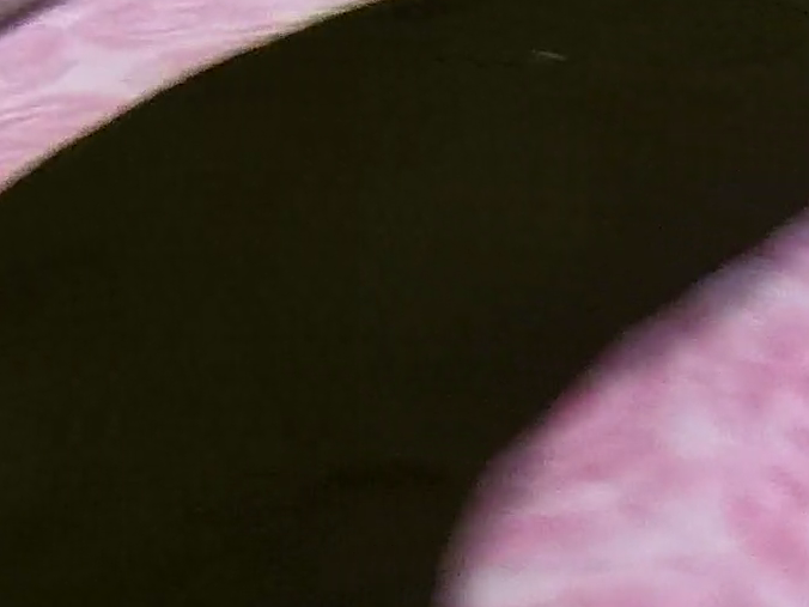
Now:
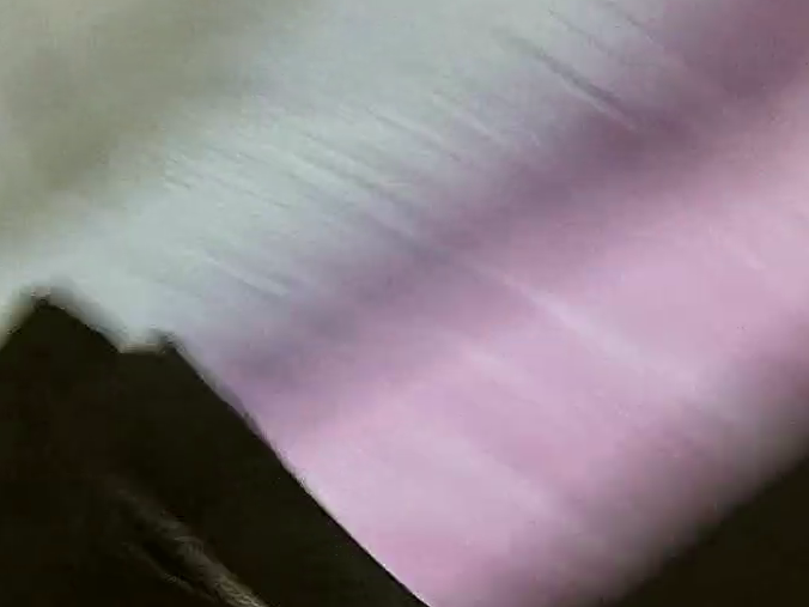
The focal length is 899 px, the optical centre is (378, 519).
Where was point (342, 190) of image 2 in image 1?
out of view
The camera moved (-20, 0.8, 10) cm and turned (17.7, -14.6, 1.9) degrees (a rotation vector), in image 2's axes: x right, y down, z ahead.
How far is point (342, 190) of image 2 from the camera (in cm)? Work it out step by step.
Same point in image 1: out of view, so can't triangulate
Depth by eye: about 50.5 cm
